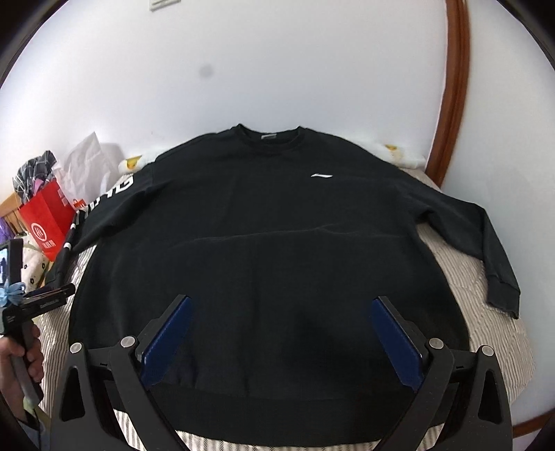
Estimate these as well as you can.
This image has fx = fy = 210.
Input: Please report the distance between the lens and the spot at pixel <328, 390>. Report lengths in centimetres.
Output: 16.8
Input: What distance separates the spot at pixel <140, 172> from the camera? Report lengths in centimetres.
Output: 51.7
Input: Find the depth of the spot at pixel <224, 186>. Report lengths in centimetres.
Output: 43.6
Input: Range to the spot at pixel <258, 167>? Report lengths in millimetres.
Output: 500
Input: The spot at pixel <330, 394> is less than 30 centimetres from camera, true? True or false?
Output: True.
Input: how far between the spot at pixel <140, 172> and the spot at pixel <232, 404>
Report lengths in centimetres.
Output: 62.4
